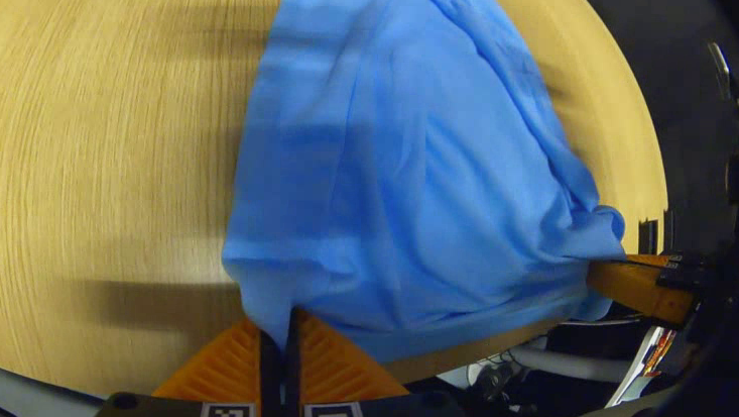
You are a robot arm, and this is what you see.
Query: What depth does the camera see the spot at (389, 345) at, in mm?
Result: 163
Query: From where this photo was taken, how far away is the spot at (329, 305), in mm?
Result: 141
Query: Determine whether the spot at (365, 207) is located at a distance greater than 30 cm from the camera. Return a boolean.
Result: false
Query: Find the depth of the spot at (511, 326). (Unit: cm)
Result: 20.4
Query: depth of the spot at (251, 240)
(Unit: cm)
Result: 13.0
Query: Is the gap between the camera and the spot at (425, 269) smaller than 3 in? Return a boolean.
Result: false
